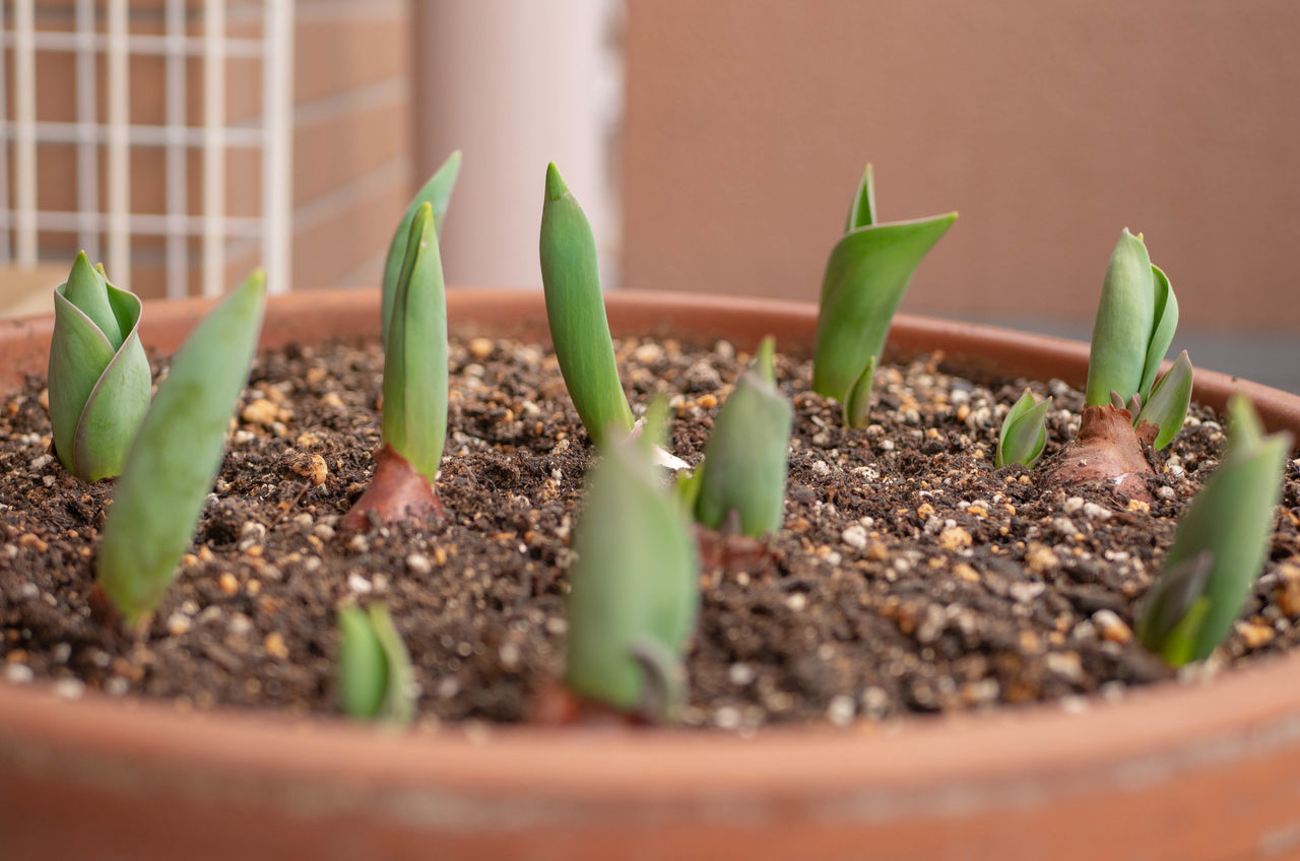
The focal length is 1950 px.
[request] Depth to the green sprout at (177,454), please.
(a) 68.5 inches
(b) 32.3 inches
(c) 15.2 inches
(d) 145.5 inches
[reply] (c) 15.2 inches
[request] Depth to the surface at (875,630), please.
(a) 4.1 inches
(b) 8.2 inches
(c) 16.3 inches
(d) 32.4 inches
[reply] (c) 16.3 inches
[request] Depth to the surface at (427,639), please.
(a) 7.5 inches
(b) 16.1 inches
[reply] (b) 16.1 inches
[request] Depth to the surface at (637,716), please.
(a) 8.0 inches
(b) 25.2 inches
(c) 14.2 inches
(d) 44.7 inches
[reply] (c) 14.2 inches
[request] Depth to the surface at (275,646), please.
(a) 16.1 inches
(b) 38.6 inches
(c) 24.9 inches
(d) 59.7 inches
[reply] (a) 16.1 inches
